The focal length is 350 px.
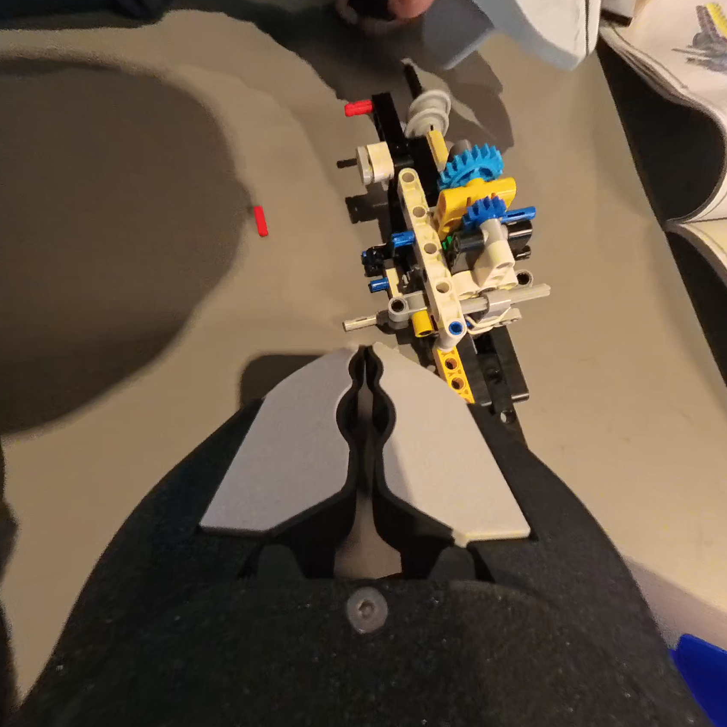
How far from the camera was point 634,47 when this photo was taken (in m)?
0.19

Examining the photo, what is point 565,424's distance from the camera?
0.488ft

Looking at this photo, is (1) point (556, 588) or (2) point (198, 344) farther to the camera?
(2) point (198, 344)

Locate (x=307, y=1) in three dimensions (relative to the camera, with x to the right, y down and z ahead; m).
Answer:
(-0.034, -0.220, 0.215)

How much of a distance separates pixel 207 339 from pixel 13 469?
0.298ft

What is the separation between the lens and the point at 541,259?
0.558 ft

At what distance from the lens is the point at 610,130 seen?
19.1 cm

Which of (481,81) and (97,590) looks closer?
(97,590)

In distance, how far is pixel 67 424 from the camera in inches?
5.76

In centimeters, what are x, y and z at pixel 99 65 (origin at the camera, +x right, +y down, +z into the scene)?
(-14.7, -16.6, 19.8)

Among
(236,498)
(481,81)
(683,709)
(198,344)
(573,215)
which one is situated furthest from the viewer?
(481,81)

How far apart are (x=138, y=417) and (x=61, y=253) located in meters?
0.09

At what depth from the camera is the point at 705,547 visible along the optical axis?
0.445 feet

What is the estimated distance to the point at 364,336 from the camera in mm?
159

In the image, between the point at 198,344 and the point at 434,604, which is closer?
the point at 434,604

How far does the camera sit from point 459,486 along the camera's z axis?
2.84 inches

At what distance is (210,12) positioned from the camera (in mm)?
211

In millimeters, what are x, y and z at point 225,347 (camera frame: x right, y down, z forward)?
(-62, -7, 156)

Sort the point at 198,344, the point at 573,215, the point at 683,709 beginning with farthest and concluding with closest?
the point at 573,215
the point at 198,344
the point at 683,709

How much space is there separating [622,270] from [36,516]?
278mm

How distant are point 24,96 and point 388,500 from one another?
0.928 ft

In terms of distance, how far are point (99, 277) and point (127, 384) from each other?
0.182 ft

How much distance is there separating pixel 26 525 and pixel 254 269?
13.8 centimetres
